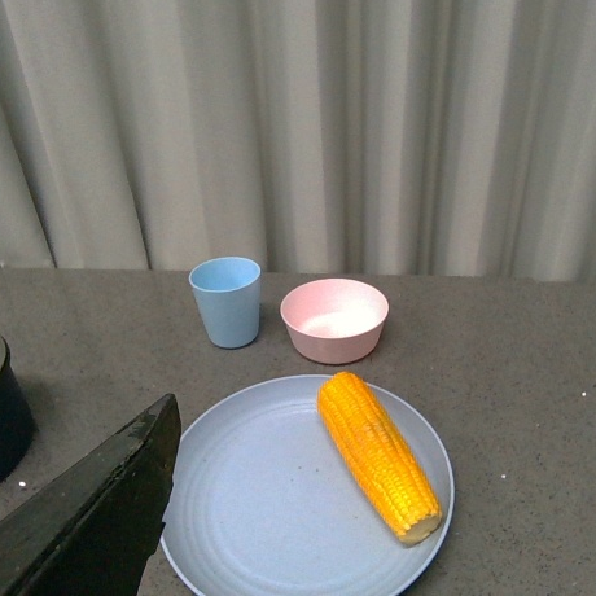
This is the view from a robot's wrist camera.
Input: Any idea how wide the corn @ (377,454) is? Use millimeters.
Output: Probably around 47 millimeters.
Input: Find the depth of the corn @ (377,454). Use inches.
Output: Close to 15.3 inches.
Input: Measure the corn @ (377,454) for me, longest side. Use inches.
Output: Looks like 5.9 inches.
